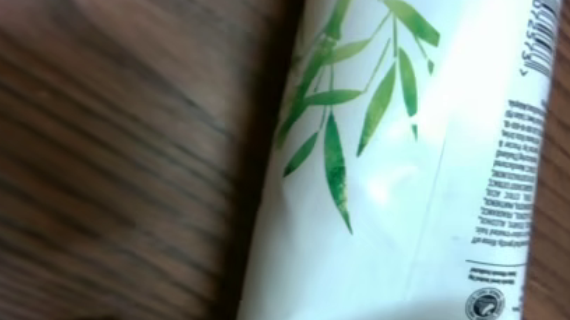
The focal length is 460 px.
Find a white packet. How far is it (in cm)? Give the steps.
Location: (387, 270)
Edge pixels: (266, 176), (530, 210)
Apparent size = sqrt((530 - 266)**2 + (210 - 176)**2) = 266 px
Real size ~ 5.3 cm
Distance from the camera = focal length * real size / apparent size = 460 * 5.3 / 266 = 9.2 cm
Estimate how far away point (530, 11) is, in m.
0.085
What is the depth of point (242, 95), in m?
0.109
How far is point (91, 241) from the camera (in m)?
0.099
